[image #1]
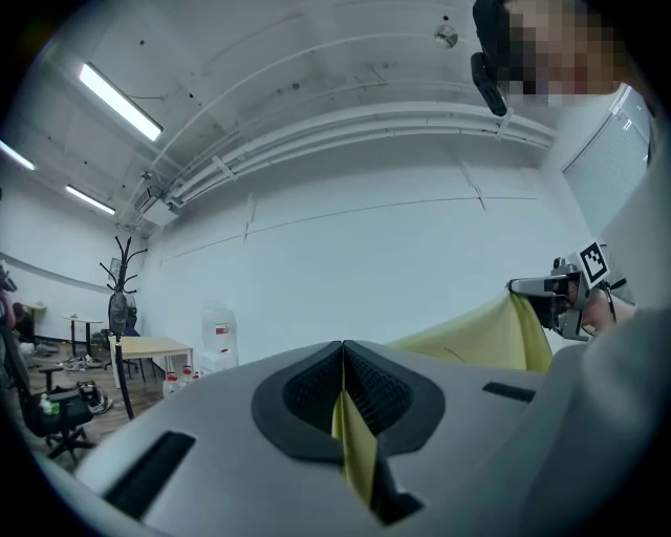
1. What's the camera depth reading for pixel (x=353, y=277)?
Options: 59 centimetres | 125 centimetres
125 centimetres
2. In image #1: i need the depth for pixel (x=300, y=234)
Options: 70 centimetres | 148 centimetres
148 centimetres
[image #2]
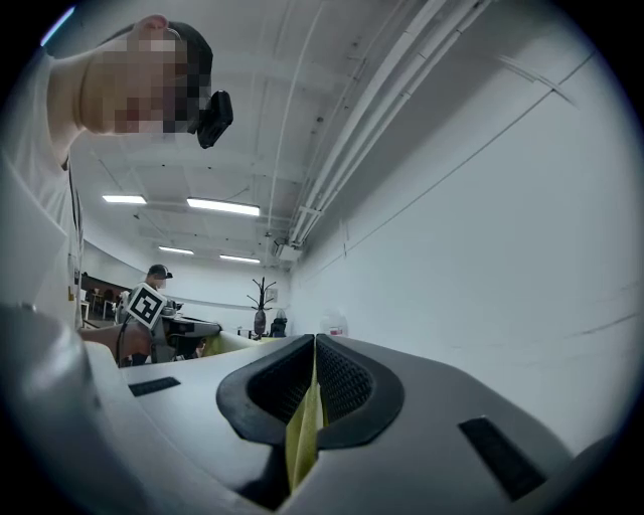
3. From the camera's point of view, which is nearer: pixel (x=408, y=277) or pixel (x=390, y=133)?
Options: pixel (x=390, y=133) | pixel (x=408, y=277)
pixel (x=408, y=277)
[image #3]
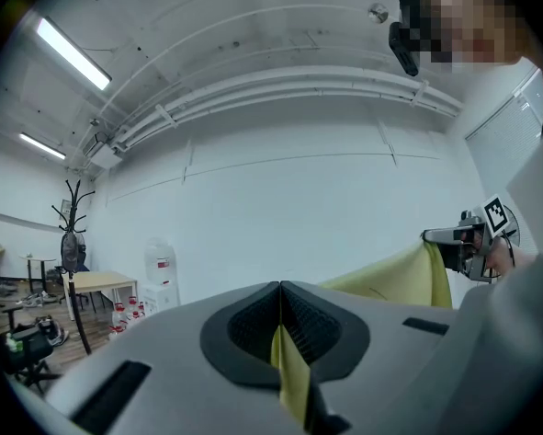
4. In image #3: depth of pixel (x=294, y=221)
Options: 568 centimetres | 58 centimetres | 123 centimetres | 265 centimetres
123 centimetres
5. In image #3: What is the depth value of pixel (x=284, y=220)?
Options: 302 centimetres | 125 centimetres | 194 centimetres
125 centimetres
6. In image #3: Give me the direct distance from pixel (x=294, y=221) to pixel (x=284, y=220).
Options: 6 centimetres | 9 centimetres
9 centimetres
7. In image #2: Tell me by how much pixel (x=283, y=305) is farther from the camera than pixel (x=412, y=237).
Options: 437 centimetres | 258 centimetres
437 centimetres
